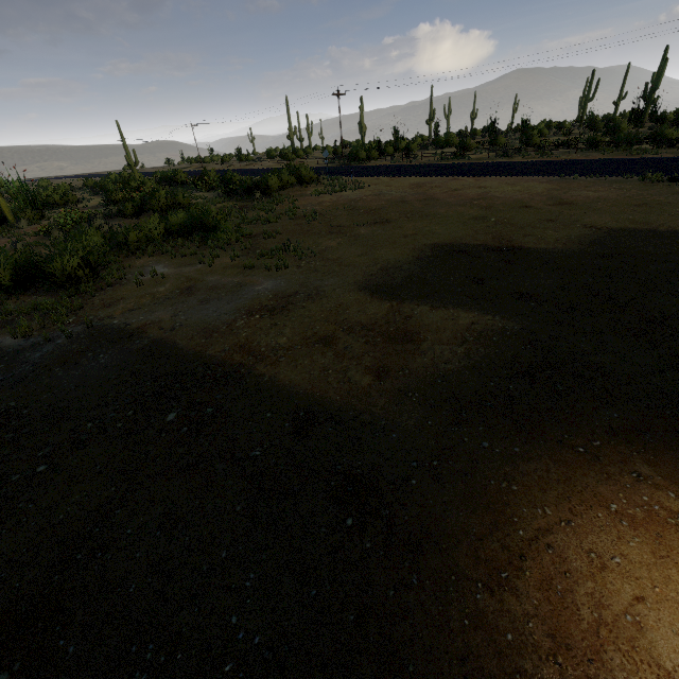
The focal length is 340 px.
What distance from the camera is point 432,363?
6930 mm

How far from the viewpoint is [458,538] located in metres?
3.91

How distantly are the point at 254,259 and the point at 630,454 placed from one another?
13596 millimetres

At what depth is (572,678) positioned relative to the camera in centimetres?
282

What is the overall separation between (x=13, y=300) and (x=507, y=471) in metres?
17.9

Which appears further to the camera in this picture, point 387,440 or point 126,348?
point 126,348

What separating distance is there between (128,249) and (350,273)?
1387 cm

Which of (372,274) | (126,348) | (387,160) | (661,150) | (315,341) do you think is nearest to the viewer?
(315,341)

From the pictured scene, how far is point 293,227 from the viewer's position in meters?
18.8

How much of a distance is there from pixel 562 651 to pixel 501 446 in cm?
236

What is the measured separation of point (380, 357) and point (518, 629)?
16.0 ft

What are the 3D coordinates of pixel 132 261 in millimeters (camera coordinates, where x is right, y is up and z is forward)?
(-10185, 3829, 16672)

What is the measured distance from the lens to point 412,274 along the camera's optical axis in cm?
1100

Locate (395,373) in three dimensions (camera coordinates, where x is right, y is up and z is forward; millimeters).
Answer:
(1116, -691, 6801)

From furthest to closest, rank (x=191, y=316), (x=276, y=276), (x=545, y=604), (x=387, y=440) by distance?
(x=276, y=276), (x=191, y=316), (x=387, y=440), (x=545, y=604)

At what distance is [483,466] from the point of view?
15.4ft

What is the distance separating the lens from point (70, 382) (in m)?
7.82

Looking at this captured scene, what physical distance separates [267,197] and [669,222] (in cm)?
2327

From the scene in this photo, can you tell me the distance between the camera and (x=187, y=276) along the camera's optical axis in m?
13.8

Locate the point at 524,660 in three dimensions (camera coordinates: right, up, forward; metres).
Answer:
(1.61, -2.79, 2.95)

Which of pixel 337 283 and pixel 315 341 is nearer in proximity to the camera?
pixel 315 341

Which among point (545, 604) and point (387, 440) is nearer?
point (545, 604)

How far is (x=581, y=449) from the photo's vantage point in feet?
15.6
